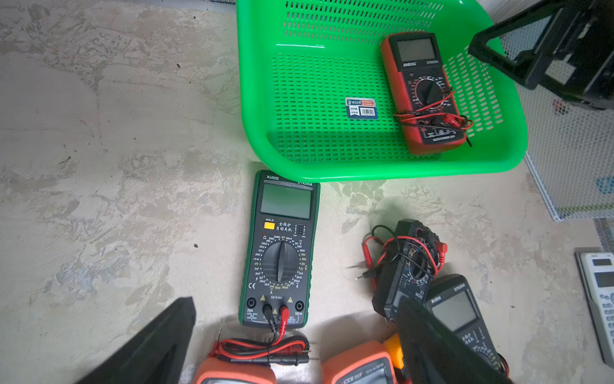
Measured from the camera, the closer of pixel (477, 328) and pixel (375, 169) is pixel (375, 169).
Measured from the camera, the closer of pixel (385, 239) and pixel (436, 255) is pixel (436, 255).
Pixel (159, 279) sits 23.8 cm from the camera.
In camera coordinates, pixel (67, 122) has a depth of 24.9 cm.
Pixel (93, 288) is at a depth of 22.3 cm.
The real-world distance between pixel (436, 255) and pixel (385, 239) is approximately 6.4 cm.
